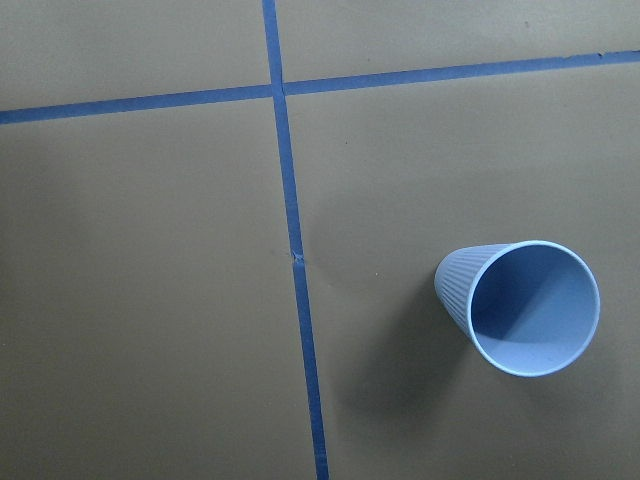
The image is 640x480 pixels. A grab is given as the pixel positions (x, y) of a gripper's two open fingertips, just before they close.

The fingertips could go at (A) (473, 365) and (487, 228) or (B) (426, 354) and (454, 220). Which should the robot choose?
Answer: A

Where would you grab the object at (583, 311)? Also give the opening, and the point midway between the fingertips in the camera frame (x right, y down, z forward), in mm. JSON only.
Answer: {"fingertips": [[487, 366], [514, 230]], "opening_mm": 90, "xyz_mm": [117, 37, 300]}

